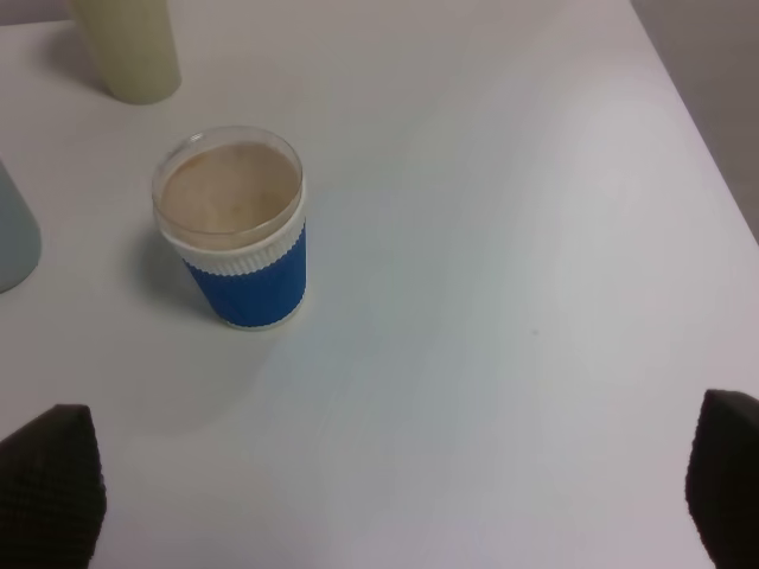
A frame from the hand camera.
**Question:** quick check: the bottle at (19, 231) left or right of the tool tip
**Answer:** Left.

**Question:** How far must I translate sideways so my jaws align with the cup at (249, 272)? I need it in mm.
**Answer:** Left: 65 millimeters.

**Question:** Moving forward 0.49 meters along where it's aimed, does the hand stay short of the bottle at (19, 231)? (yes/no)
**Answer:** No.

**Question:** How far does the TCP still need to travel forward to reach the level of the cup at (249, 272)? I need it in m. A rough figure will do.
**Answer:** 0.22 meters.

